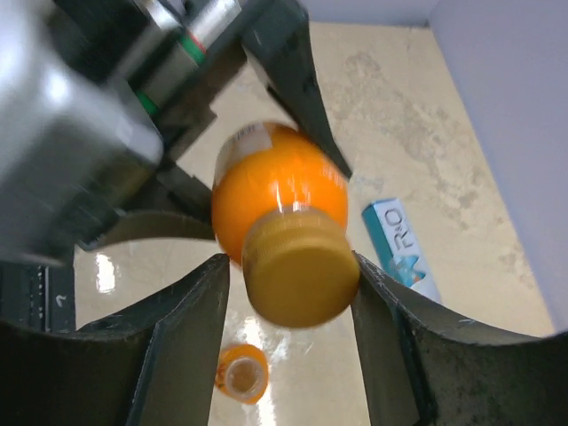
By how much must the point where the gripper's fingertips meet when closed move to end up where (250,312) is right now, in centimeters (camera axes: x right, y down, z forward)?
(-5.2, 10.8, 31.5)

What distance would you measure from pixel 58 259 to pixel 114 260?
410mm

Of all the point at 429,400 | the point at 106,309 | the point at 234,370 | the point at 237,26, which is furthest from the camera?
the point at 106,309

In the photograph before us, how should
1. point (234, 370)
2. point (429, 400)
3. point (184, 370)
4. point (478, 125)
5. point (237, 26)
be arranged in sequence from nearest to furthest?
point (429, 400)
point (184, 370)
point (237, 26)
point (234, 370)
point (478, 125)

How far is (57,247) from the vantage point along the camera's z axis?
7.5 centimetres

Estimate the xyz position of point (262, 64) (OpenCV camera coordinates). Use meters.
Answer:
(-0.010, -0.051, 0.116)

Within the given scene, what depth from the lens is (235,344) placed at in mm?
447

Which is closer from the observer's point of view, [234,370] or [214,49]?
[214,49]

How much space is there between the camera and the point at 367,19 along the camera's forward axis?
720 mm

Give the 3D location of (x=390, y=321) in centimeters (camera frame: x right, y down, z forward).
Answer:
(2.5, 2.6, 8.6)

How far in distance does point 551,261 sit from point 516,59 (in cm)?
34.8

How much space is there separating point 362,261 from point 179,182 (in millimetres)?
111

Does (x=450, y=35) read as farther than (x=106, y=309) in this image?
Yes

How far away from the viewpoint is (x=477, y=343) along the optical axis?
0.047 m

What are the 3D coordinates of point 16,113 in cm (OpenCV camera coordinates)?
(-4.4, -1.7, 5.6)

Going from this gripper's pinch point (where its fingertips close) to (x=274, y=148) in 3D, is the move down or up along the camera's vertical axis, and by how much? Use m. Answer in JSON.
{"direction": "up", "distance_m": 0.048}

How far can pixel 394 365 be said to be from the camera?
83mm

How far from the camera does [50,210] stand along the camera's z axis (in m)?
0.068

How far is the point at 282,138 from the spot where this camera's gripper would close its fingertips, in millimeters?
57

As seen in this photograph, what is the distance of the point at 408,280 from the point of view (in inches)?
19.42

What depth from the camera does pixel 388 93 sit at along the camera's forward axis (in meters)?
0.656

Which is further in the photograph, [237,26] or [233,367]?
[233,367]

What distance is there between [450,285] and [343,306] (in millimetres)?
493

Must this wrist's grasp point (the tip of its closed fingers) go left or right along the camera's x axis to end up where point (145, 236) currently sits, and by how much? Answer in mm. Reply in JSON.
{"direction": "left", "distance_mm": 64}

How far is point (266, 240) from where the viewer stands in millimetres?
115

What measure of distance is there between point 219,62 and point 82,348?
10.3 cm

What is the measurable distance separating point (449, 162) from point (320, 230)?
60.0 centimetres
